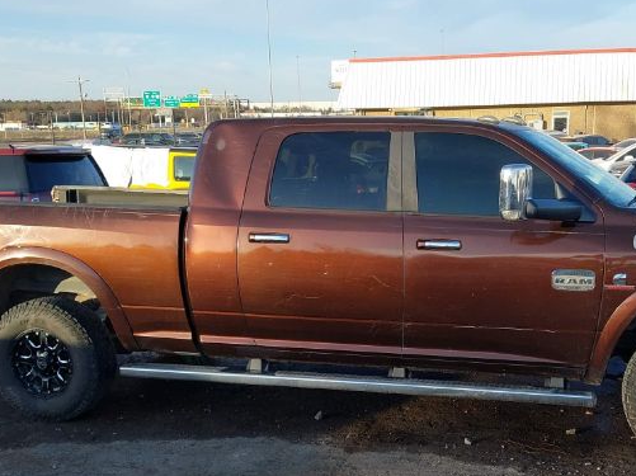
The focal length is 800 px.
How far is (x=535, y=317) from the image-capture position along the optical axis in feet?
15.1

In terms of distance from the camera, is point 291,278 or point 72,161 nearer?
point 291,278

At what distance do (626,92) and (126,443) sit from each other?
40195 mm

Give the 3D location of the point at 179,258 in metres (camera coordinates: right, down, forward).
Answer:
(-0.87, 0.13, 5.12)

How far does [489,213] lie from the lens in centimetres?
470

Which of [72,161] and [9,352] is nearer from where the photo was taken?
[9,352]

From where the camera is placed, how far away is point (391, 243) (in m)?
4.74

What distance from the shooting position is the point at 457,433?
5.12 metres

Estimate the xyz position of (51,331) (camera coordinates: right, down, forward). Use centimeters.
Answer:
(-177, 63, 540)

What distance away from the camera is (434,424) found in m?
5.30

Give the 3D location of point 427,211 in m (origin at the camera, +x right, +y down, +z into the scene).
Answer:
(0.66, -0.16, 4.79)

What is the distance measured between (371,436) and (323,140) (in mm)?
1926

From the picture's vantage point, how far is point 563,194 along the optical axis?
15.4 ft

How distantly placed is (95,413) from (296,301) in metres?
1.84

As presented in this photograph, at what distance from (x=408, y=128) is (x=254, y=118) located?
1.02 meters

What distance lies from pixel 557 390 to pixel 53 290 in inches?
141

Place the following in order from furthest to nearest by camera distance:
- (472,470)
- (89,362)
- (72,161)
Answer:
(72,161) > (89,362) > (472,470)

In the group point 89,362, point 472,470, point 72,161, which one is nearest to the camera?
point 472,470

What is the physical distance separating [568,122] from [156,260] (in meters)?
40.3

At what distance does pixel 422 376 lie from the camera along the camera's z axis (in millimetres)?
5695

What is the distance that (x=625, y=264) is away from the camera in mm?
4437

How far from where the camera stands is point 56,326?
5384 millimetres

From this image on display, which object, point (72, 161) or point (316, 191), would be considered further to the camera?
point (72, 161)
